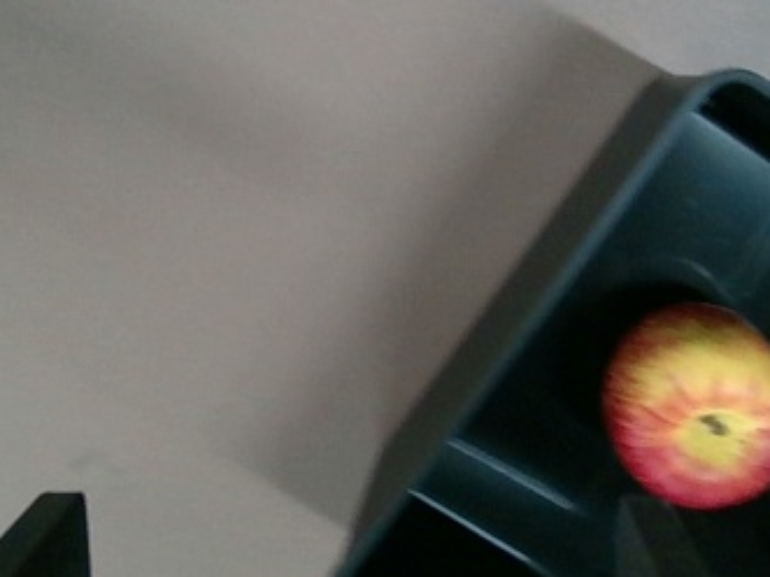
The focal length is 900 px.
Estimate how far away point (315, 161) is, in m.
0.383
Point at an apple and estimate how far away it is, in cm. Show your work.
Location: (701, 405)
Edges: (632, 476), (767, 342)
Span in pixels = √((767 − 632)² + (476 − 342)²) = 190 px
Actual span ≈ 7.1 cm
Distance from the camera = focal length × actual span / span in pixels = 900 × 7.1 / 190 = 33.6 cm
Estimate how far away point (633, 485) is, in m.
0.408
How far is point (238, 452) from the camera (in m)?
0.419
